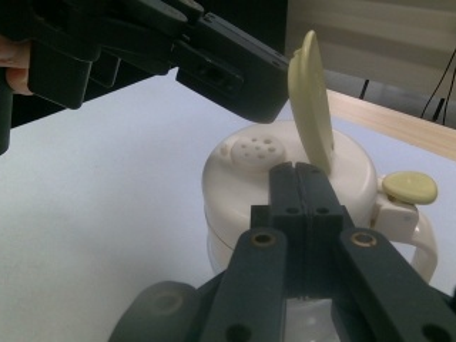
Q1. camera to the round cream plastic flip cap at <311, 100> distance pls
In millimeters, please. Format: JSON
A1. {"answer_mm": 110}

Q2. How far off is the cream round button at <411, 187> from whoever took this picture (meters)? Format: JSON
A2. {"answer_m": 0.127}

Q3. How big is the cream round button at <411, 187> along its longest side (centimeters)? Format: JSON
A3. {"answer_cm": 2.1}

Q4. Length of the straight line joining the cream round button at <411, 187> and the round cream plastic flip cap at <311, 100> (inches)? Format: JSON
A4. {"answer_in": 2.2}

